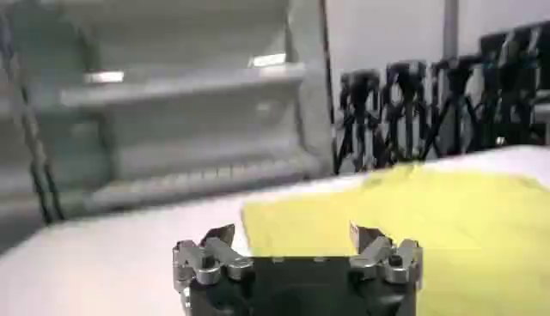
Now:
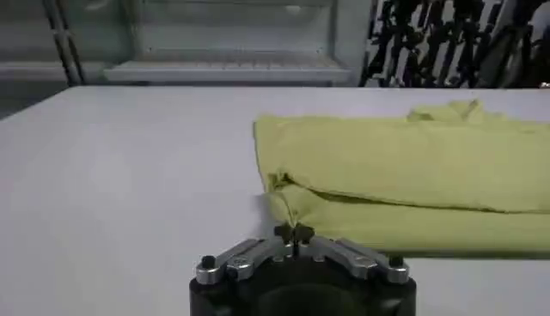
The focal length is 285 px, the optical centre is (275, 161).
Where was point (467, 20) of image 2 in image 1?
[415, 97]
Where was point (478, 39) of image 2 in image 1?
[429, 111]
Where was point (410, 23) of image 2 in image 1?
[366, 108]
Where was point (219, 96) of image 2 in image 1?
[196, 213]
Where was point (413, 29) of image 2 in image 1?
[370, 112]
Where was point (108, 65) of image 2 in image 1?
[87, 194]
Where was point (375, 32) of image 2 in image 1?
[337, 120]
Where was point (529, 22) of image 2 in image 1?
[467, 90]
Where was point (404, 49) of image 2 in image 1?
[367, 129]
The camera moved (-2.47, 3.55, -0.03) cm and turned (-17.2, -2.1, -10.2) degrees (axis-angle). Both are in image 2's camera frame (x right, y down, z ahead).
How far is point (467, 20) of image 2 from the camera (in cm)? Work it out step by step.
Match in image 1: (415, 97)
Lens distortion: small
With the camera's turn undone = (415, 97) rotated by (17.2, 2.1, 10.2) degrees = (463, 28)
Shift in y = 28 - 20 = 8 px, too small to triangulate
Estimated depth ≈ 118.8 cm
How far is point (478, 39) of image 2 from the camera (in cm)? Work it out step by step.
Match in image 1: (429, 111)
Lens distortion: small
With the camera's turn undone = (429, 111) rotated by (17.2, 2.1, 10.2) degrees = (473, 47)
Shift in y = 47 - 39 = 8 px, too small to triangulate
Estimated depth ≈ 135.5 cm
